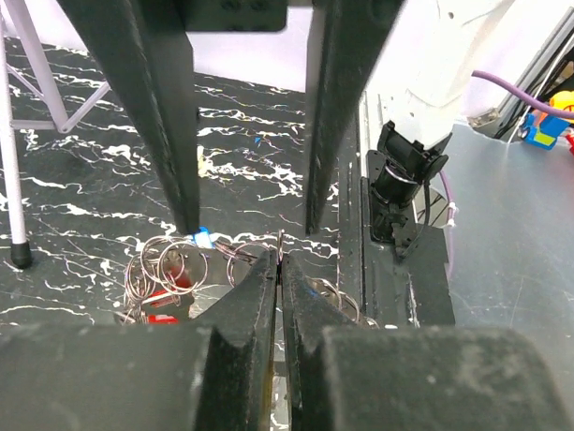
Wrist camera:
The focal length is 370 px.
[request] I need to know: is the point at [545, 52] over 50 cm from the camera? True or false?
[reply] True.
[request] Give me the depth of the point at [107, 212].
[reply] About 48.8 cm.
[request] How far away does the point at [23, 77] sit from the point where this was shot?
[reply] About 63.7 cm.
